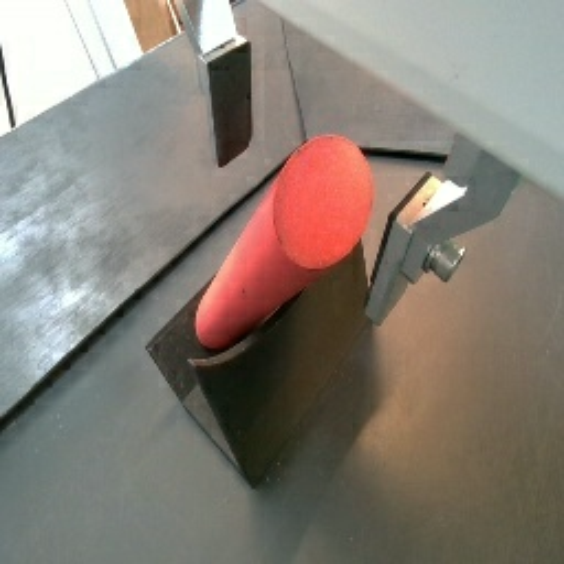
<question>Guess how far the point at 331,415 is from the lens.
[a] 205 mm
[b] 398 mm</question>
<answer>[a]</answer>
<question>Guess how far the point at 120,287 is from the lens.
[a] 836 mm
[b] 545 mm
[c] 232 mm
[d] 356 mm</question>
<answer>[d]</answer>
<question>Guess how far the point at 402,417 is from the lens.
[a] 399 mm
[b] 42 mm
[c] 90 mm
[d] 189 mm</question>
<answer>[d]</answer>
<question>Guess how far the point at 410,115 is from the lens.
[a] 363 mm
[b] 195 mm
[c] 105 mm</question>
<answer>[a]</answer>
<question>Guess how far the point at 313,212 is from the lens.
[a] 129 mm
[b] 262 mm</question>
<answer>[a]</answer>
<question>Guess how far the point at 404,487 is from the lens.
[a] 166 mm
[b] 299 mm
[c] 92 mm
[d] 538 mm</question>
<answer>[a]</answer>
